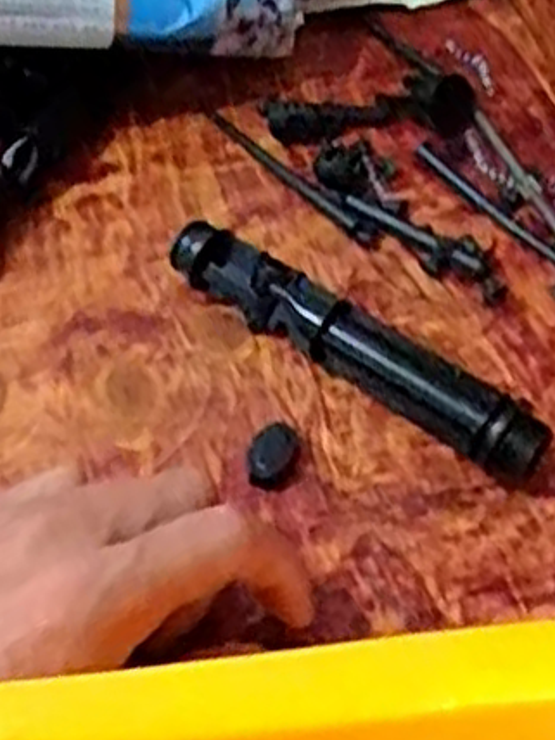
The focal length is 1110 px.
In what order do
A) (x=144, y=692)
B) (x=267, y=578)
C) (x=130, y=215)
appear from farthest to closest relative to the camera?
(x=130, y=215) > (x=267, y=578) > (x=144, y=692)

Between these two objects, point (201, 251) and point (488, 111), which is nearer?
point (201, 251)

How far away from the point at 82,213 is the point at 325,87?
117mm

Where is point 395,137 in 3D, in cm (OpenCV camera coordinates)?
(4.8, -9.5, 45.0)

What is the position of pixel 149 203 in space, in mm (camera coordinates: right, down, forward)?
(-52, -68, 444)

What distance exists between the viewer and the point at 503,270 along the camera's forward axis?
0.410m

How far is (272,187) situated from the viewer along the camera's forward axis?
44.2cm

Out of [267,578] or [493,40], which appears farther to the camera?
[493,40]

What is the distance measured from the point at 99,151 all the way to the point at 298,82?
89mm

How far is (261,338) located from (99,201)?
9.9 cm

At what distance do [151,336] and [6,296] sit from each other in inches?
2.41

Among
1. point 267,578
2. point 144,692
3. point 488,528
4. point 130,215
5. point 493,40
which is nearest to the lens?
point 144,692

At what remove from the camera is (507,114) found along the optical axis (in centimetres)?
45.8

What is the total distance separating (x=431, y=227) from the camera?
16.56 inches

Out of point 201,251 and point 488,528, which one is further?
point 201,251

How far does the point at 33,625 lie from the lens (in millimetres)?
281

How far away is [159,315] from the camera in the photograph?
0.410m

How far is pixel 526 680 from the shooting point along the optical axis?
249mm

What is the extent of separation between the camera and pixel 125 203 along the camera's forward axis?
1.458ft

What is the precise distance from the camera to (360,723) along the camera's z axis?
0.245 metres

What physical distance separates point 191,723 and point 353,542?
123 millimetres

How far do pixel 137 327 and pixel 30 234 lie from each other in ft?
0.219

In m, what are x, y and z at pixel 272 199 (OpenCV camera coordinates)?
(-0.002, -0.068, 0.438)
